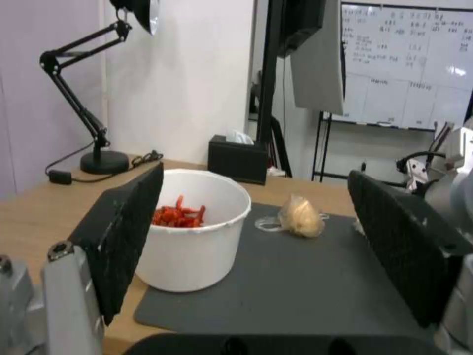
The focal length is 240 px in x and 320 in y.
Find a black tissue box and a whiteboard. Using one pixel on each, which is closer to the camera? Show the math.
Black tissue box: pixel (239, 161), depth ~ 79.0 cm
Whiteboard: pixel (409, 55), depth ~ 265.1 cm
Depths: 79.0 < 265.1
Answer: black tissue box
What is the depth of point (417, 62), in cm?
266.2
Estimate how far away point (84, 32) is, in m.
0.843
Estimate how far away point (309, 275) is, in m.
0.433
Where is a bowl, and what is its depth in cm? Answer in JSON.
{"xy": [183, 259], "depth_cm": 34.1}
